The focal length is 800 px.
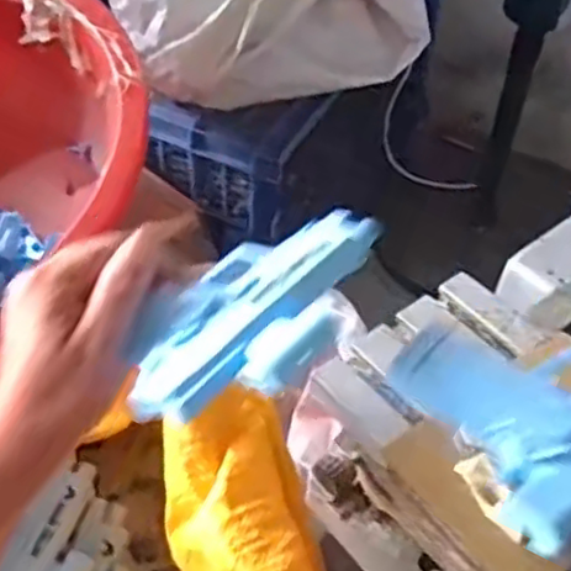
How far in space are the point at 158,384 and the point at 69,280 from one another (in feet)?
0.214

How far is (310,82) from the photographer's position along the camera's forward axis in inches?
45.89

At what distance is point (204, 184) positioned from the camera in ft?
4.172

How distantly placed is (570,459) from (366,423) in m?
0.116

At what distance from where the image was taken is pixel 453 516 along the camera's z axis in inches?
14.78

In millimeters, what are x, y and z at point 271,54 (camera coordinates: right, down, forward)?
(-20, -318, 1111)

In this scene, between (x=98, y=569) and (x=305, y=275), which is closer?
(x=305, y=275)

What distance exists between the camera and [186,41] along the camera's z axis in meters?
1.066

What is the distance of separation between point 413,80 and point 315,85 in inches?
19.94

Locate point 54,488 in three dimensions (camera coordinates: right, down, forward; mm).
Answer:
(-160, 141, 543)

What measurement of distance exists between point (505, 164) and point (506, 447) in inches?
51.01

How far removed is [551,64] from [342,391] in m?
1.312

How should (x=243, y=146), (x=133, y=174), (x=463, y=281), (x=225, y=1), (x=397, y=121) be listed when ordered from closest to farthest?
(x=463, y=281)
(x=133, y=174)
(x=225, y=1)
(x=243, y=146)
(x=397, y=121)

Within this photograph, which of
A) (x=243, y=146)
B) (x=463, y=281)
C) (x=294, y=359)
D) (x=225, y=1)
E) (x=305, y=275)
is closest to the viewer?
(x=294, y=359)

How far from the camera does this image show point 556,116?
1.614 metres

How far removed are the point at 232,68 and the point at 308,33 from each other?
4.81 inches

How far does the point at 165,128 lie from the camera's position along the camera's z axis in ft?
4.295

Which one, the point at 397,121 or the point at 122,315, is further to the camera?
the point at 397,121

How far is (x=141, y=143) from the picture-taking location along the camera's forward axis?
873mm

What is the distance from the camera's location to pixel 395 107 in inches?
64.58

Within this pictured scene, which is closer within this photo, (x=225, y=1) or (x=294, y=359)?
(x=294, y=359)

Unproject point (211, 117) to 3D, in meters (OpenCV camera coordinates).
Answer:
(-0.115, -0.258, 1.231)

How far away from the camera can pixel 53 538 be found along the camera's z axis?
0.536 m
